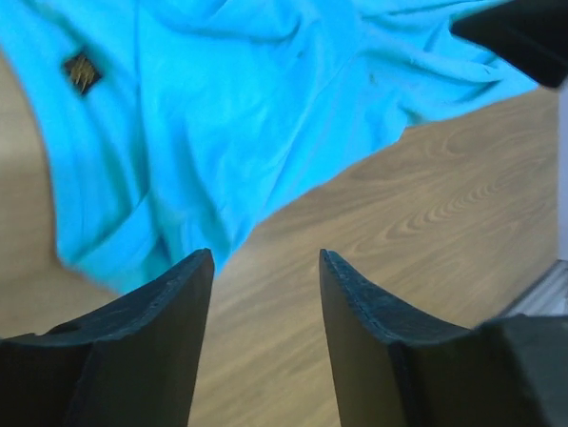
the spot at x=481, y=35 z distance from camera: 0.234 meters
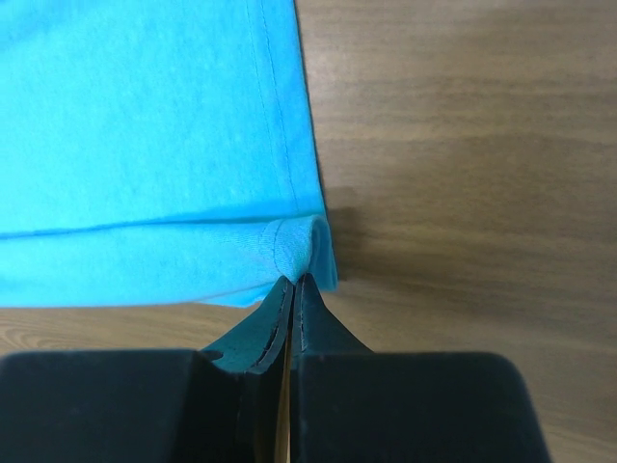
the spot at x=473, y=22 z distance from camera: 0.115 meters
